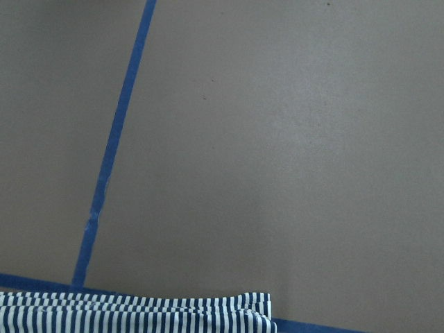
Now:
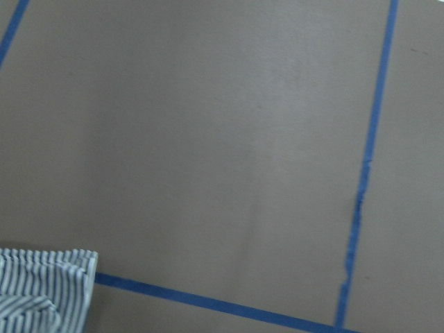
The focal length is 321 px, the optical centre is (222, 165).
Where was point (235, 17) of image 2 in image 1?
[375, 33]
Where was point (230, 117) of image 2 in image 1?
[398, 136]
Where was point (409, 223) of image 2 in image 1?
out of view
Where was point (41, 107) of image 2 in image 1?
[198, 147]
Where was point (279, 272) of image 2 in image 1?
out of view
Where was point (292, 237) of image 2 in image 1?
out of view
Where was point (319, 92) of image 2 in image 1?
out of view
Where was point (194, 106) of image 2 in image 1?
[357, 128]
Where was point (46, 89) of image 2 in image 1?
[200, 127]
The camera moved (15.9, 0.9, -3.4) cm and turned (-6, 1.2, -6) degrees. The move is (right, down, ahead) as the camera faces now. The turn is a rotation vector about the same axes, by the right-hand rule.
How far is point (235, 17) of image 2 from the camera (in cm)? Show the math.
Match in image 1: (375, 33)
Lens distortion: small
Without the rotation = (375, 33) rotated by (6, -1.2, 6) degrees = (389, 11)
Parallax in x = 389 − 235 = 154 px
Pixels from centre = 389 − 222 = 167 px
Depth = (focal length × move right − pixels from centre × move ahead) / parallax = (321 × 15.9 − 167 × (-3.4)) / 154 = (5103.9 − (-567.8)) / 154 = 5671.7 / 154 = 36.8 cm
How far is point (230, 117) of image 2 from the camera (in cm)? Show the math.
Match in image 1: (398, 136)
Lens distortion: small
Without the rotation = (398, 136) rotated by (6, -1.2, 6) degrees = (395, 121)
Parallax in x = 395 − 230 = 165 px
Pixels from centre = 395 − 222 = 173 px
Depth = (focal length × move right − pixels from centre × move ahead) / parallax = (321 × 15.9 − 173 × (-3.4)) / 165 = (5103.9 − (-588.2)) / 165 = 5692.1 / 165 = 34.5 cm
